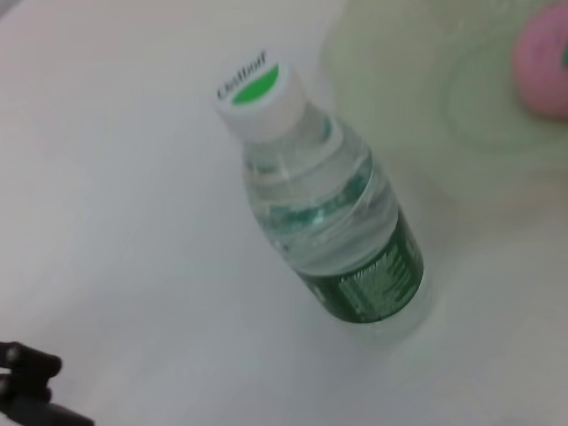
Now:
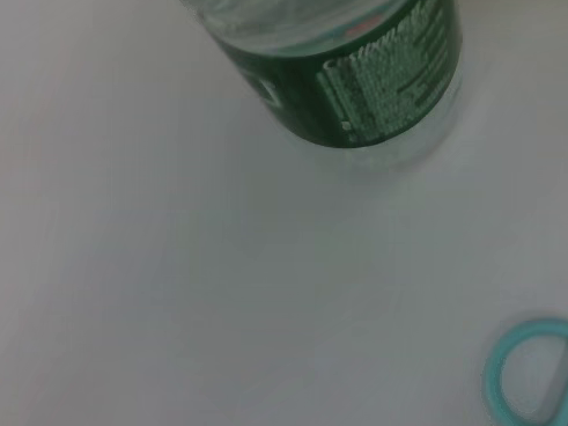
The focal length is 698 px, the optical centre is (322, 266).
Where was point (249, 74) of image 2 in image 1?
[308, 284]
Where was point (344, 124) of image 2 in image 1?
[357, 310]
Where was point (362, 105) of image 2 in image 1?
[364, 300]
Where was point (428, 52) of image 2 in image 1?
[397, 275]
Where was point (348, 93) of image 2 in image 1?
[356, 293]
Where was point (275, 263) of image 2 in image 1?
[322, 394]
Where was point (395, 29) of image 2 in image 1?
[374, 264]
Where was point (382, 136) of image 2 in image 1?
[379, 317]
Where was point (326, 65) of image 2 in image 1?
[343, 279]
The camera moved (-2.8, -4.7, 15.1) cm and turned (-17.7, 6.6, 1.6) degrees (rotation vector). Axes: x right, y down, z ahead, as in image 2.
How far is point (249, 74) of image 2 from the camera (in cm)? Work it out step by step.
In image 1: (308, 284)
Lens distortion: small
Corrected for the turn = (308, 284) rotated by (17.7, -6.6, -1.6) degrees = (222, 63)
Disparity in x = 222 - 249 = -27 px
Pixels from centre = 222 - 322 = -100 px
Depth = (focal length · move right - pixels from centre · move ahead) / disparity = (698 · (-2.8) - (-100) · 15.1) / (-27) = (-1954.4 - (-1510)) / (-27) = -444.4 / (-27) = 16.5 cm
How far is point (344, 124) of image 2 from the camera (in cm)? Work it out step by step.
In image 1: (357, 310)
Lens distortion: small
Corrected for the turn = (357, 310) rotated by (17.7, -6.6, -1.6) degrees = (274, 91)
Disparity in x = 274 - 344 = -70 px
Pixels from centre = 274 - 322 = -48 px
Depth = (focal length · move right - pixels from centre · move ahead) / disparity = (698 · (-2.8) - (-48) · 15.1) / (-70) = (-1954.4 - (-724.8)) / (-70) = -1229.6 / (-70) = 17.6 cm
